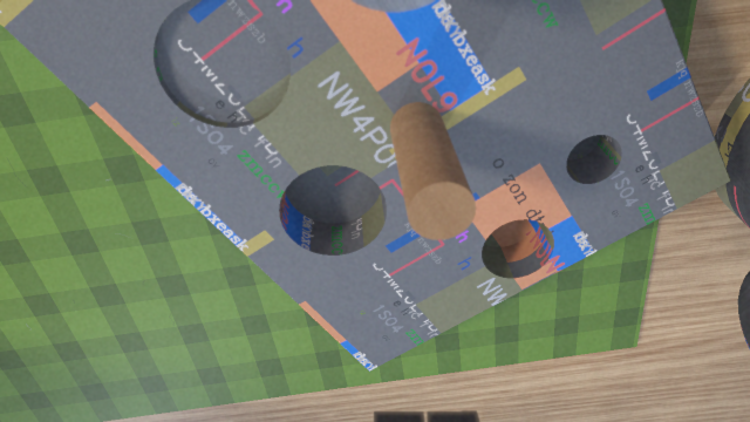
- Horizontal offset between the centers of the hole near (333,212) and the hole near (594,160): 8.8 cm
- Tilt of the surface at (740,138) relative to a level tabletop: 89°
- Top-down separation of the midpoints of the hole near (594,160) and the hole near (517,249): 4.1 cm
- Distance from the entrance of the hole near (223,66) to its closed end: 0.4 cm
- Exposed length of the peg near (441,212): 4.8 cm
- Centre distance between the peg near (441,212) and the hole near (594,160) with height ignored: 6.1 cm
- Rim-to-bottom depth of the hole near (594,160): 1.7 cm
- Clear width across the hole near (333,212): 3.6 cm
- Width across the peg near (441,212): 1.6 cm
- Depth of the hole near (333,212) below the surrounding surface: 2.0 cm
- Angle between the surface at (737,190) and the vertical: 1°
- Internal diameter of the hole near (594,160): 1.8 cm
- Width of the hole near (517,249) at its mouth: 2.6 cm
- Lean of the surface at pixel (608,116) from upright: 90°
